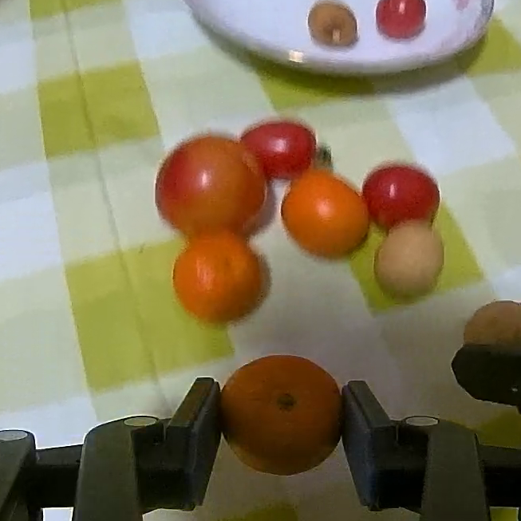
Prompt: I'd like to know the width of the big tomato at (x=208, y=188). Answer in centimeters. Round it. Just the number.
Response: 4

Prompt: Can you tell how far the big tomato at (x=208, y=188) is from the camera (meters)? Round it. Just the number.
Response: 0.22

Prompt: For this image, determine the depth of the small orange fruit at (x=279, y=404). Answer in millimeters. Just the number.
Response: 138

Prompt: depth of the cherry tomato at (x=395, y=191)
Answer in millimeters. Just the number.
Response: 233

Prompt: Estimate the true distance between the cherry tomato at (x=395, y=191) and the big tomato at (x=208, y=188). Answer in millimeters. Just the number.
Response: 74

